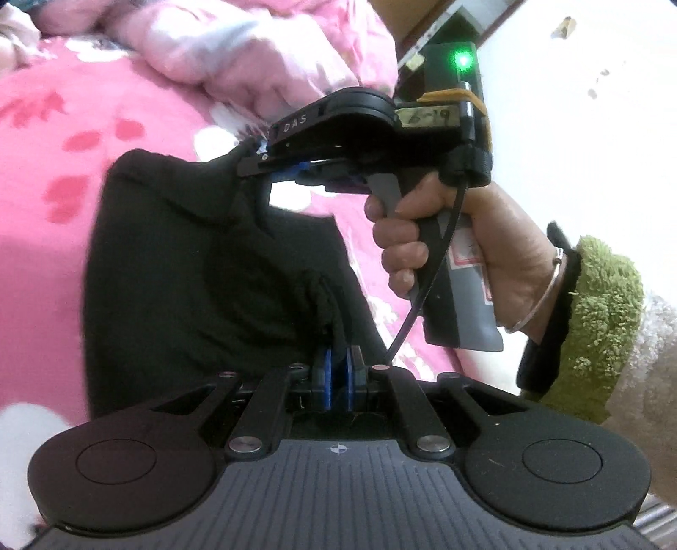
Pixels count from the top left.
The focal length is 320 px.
[request] In this photo, does the green fleece cuff at (601, 322) lie less than 60 mm from the point the shot was taken from?
[reply] No
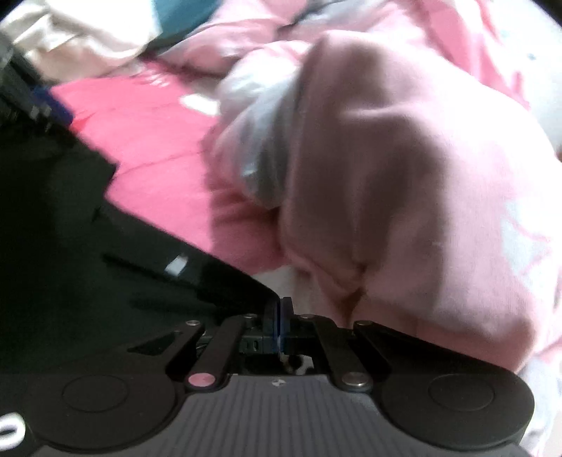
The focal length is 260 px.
[request] In this photo, does the pink bed cover at (147, 140) lie less than 400 mm from the point the shot was taken from?
[reply] Yes
